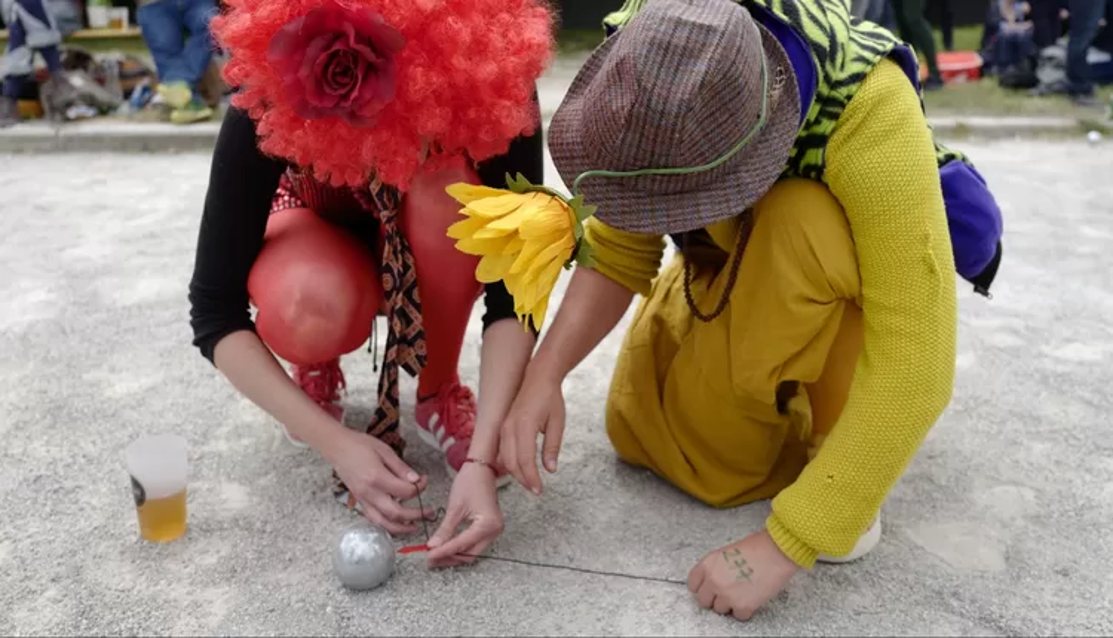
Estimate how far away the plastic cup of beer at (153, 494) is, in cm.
149.4
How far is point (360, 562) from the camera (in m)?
1.397
